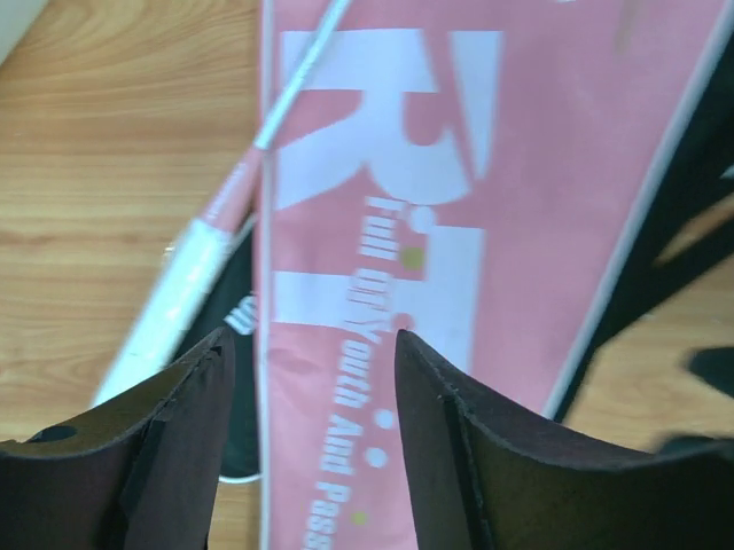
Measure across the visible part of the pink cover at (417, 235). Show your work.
Actual size: about 18.0 cm
Endpoints: (264, 165), (597, 318)
Size in pixels = sqrt((597 - 264)^2 + (318 - 165)^2) = 366 px
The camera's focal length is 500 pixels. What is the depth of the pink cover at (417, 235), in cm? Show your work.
Depth = focal length * actual size / size in pixels = 500 * 18.0 / 366 = 24.6 cm
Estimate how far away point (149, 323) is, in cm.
25.8
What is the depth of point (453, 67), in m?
0.23
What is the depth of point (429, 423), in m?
0.10
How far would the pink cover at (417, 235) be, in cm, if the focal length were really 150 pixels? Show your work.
Depth = focal length * actual size / size in pixels = 150 * 18.0 / 366 = 7.4 cm
